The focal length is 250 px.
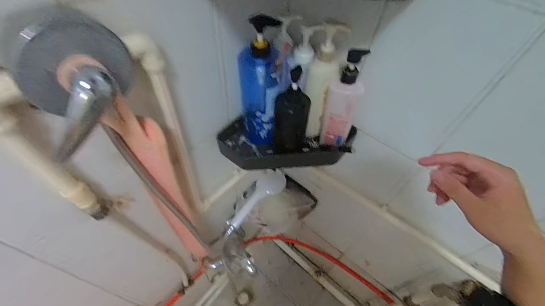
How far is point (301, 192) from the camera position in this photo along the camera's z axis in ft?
2.917

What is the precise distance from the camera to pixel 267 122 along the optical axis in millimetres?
542

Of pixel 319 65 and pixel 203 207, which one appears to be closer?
pixel 319 65

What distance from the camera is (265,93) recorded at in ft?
1.610

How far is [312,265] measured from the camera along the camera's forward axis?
1.219 metres

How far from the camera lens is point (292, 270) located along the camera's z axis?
52.93 inches

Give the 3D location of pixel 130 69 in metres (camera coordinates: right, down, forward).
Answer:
(-0.167, -0.098, 0.294)

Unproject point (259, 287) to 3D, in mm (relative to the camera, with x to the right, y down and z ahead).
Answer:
(-66, 682, 1273)

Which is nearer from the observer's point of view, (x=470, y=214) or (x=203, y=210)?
(x=470, y=214)

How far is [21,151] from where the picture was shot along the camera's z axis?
27.1 centimetres

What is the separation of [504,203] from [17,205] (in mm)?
616

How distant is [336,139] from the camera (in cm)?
55.5

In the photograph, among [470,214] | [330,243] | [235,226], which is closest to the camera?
[470,214]

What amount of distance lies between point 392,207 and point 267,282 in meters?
0.893

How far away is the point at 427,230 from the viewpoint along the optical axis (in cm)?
61.8

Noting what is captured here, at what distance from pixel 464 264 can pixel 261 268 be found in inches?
37.70

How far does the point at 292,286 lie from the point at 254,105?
1.132 metres

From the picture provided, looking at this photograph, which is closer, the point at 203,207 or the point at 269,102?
the point at 269,102

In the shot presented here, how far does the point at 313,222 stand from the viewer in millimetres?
1053

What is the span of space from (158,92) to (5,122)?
0.163m

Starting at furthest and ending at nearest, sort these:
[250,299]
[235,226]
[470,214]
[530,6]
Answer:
[250,299]
[235,226]
[530,6]
[470,214]

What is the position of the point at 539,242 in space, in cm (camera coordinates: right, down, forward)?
(28.2, 9.4, 26.4)

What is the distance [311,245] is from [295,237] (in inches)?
3.09
